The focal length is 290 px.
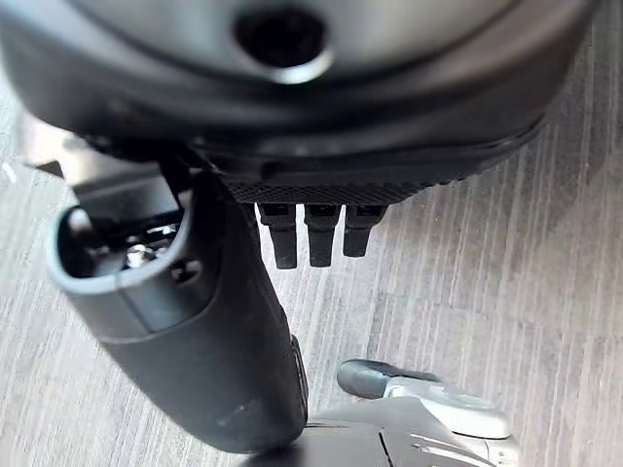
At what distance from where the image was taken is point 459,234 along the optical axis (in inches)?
23.75

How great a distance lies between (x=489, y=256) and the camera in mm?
591

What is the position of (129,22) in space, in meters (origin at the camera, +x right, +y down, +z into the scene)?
(-0.023, -0.029, 0.038)

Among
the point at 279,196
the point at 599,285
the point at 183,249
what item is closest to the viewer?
the point at 183,249

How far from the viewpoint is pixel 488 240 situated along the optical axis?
0.594 meters

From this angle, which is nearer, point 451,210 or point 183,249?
point 183,249

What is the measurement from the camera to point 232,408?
76 millimetres

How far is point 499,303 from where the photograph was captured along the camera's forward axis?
0.579 metres

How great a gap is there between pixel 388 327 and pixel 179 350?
0.591m

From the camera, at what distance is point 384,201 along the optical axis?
9.2 cm

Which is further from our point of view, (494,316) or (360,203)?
(494,316)

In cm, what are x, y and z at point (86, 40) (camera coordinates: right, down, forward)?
(-2.9, -2.6, 3.8)

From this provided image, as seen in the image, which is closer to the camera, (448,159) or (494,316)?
(448,159)

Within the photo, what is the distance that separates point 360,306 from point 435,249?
7.68 inches

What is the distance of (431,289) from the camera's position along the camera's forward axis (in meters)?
0.599

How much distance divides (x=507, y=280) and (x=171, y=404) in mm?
662

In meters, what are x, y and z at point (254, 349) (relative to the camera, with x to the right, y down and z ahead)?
(-0.014, 0.027, 0.075)

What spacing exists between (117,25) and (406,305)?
0.625m

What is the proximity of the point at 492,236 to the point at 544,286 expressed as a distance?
0.434 feet

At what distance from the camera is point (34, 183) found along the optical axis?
709 mm

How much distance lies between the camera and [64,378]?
2.109ft

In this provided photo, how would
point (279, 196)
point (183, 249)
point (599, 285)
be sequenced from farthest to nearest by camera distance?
point (599, 285) → point (279, 196) → point (183, 249)

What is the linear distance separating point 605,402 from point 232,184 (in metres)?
0.790
